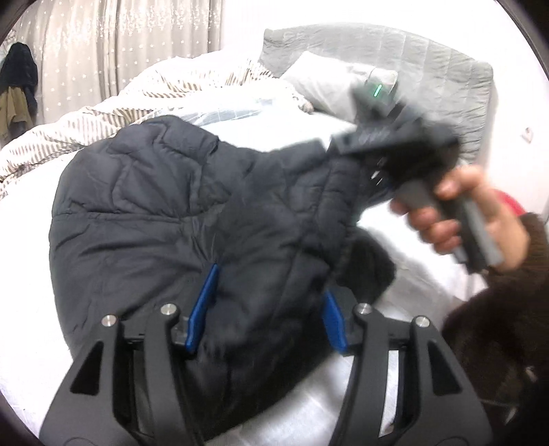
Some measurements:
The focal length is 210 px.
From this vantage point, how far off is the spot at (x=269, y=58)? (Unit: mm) The estimated depth of the spot at (x=269, y=58) from the camera is 1328 mm.
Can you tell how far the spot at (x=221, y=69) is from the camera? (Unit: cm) Seen from the camera, the spot at (x=221, y=69) lies at a depth of 83.4 cm.
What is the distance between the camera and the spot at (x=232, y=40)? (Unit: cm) The estimated depth of the spot at (x=232, y=40) from the camera is 163.3 cm.
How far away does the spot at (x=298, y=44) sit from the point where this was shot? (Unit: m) The spot at (x=298, y=44) has a depth from the camera of 1.088 m.
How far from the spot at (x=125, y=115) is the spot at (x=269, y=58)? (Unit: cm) The distance from the spot at (x=269, y=58) to the spot at (x=125, y=115) is 127.8 cm.
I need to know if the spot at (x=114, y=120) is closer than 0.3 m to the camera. no
